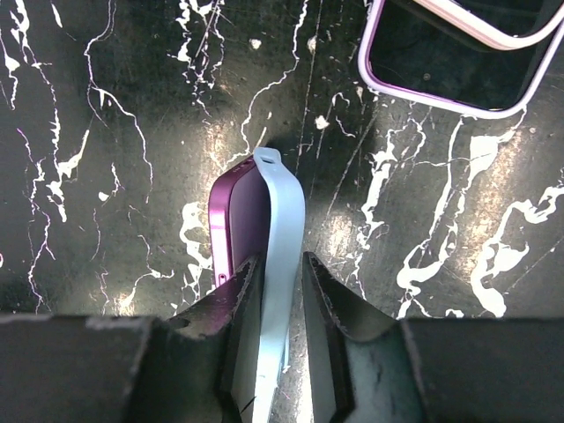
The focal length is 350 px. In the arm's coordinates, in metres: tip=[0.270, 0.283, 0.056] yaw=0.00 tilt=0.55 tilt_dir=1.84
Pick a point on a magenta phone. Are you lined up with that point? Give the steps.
Magenta phone: pixel (240, 198)
Going straight down, the gripper lands at: (281, 260)
Gap right in the image ≈ -0.012 m
Gap up in the image ≈ 0.032 m
Image right, in the arm's axes = (cos(yaw), sin(yaw)) = (cos(0.00), sin(0.00)) = (1.000, 0.000)
Image up, in the arm's axes = (-sin(yaw), cos(yaw)) = (0.000, 1.000)
Move = gap right × image right + gap up × image up = -0.012 × (1.000, 0.000) + 0.032 × (0.000, 1.000) = (-0.012, 0.032) m
Target = tip + move = (0.270, 0.283) + (-0.012, 0.032) = (0.258, 0.315) m
Length of the move = √((-0.012)² + 0.032²) = 0.034 m
Lined up (within 0.02 m)? 0.034 ≥ 0.02, so no
